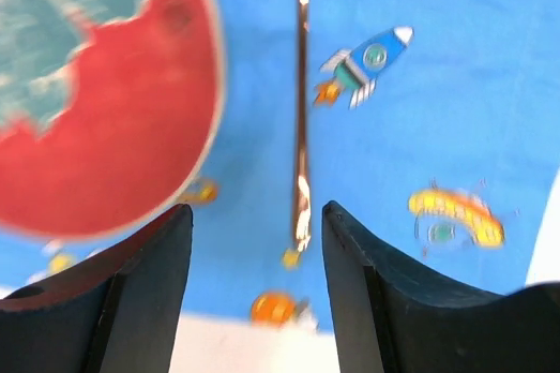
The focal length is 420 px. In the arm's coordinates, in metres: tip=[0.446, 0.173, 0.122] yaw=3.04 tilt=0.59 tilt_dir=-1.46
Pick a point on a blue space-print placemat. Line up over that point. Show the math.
Blue space-print placemat: pixel (438, 125)
Spot straight below the gripper: (284, 143)
Error right in the image ≈ 0.081 m
Error up in the image ≈ 0.012 m
Image right, in the arm's axes = (cos(yaw), sin(yaw)) = (cos(3.04), sin(3.04)) = (-0.995, 0.101)
Image up, in the arm's axes = (-sin(yaw), cos(yaw)) = (-0.101, -0.995)
Move = error right * image right + error up * image up = 0.081 * (-0.995, 0.101) + 0.012 * (-0.101, -0.995) = (-0.082, -0.004) m
Goal = tip + move = (0.446, 0.173) + (-0.082, -0.004) = (0.364, 0.169) m
Length of the move = sqrt((-0.082)^2 + (-0.004)^2) = 0.082 m
Lined up before the move (within 0.02 m)? 0.082 >= 0.02, so no
